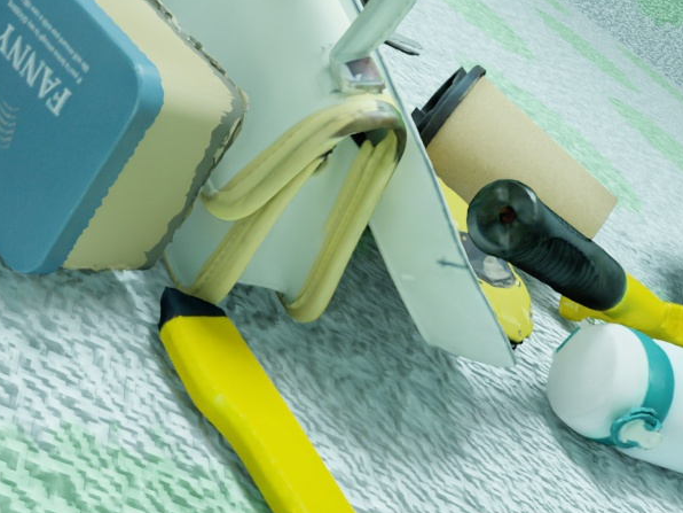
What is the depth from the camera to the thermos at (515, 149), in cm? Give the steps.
Edge pixels: (440, 87), (593, 237)
Physical span parallel to the image plane ≈ 14.0 cm
Apparent span = √((593 − 440)² + (237 − 87)²) = 214 px
Focal length ≈ 1050 px
Distance from the camera = focal length × physical span ÷ apparent span = 1050 × 14.0 ÷ 214 = 68.7 cm
